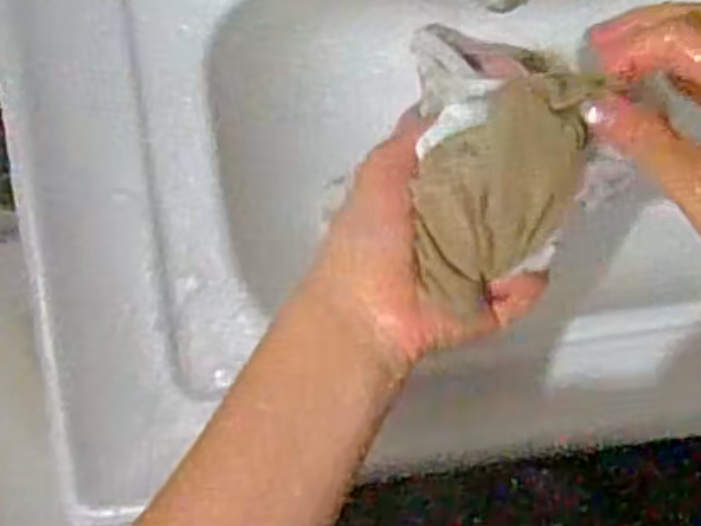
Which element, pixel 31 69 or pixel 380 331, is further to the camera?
pixel 31 69

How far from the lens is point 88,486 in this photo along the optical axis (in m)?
0.55

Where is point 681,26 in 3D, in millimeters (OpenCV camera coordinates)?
(127, -91, 339)

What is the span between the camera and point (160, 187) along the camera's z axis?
554 mm

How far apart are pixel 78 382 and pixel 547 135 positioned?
324 mm

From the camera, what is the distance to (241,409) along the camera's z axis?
35.7 cm

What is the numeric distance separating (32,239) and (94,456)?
0.401 feet

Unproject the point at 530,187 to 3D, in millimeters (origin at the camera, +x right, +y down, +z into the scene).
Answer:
(67, -28, 342)

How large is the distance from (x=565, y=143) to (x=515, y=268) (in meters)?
0.05

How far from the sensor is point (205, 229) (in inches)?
22.05

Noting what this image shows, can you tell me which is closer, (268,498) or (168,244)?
(268,498)

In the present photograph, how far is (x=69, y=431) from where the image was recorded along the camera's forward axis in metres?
0.55

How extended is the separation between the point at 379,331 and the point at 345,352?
0.01 metres

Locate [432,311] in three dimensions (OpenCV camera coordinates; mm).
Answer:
(33, 18, 364)

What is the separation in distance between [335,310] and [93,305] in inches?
9.25

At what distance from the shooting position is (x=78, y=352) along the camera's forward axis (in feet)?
1.82

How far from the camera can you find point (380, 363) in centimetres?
36.3

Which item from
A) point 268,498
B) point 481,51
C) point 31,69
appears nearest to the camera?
point 268,498

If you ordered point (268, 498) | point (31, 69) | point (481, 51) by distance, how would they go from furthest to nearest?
1. point (481, 51)
2. point (31, 69)
3. point (268, 498)

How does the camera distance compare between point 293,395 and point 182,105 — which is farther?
point 182,105

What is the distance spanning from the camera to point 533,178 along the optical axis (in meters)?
0.34

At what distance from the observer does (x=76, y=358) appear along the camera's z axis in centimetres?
55.5

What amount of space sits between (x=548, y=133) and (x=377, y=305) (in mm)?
92
